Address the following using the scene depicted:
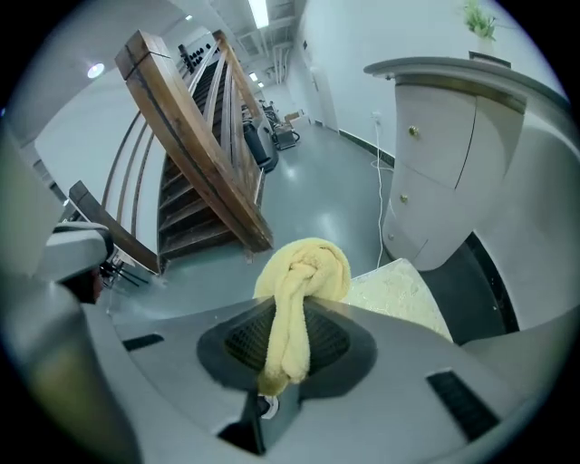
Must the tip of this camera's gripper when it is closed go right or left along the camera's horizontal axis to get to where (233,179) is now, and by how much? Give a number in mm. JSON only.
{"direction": "left", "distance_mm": 264}

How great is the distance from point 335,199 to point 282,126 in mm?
1942

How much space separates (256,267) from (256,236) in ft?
0.70

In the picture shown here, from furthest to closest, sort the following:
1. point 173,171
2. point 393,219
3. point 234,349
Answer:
point 173,171, point 393,219, point 234,349

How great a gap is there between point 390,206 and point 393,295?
464mm

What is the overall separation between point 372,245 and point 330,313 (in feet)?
2.47

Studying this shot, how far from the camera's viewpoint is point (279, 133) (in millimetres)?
2082

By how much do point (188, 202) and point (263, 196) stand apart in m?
0.77

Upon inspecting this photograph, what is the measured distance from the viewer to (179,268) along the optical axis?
3.546 feet

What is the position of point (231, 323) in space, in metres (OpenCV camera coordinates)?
(-0.031, 0.049, 0.060)

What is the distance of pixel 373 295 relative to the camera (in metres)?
0.20

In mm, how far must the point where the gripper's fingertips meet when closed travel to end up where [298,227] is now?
855

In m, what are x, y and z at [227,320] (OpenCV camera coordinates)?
(-0.034, 0.049, 0.062)

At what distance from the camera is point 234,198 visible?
1.969 feet

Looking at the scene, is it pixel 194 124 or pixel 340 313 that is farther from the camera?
pixel 194 124

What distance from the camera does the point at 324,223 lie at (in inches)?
35.62

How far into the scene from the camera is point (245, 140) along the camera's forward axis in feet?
4.32

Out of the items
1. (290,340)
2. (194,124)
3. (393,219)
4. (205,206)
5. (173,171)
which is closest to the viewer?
(290,340)

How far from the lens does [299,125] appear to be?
3.61 m

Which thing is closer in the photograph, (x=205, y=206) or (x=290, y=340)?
(x=290, y=340)

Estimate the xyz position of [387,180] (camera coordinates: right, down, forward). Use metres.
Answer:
(0.816, -0.412, 0.953)

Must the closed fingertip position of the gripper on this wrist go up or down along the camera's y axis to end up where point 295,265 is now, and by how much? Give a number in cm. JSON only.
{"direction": "up", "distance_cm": 2.7}

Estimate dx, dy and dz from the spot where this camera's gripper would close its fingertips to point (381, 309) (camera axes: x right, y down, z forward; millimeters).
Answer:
(161, 79, 75)

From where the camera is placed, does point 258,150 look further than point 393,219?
Yes

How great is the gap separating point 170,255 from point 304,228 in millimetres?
1370

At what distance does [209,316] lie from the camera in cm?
6.3

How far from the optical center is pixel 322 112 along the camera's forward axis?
2.50 metres
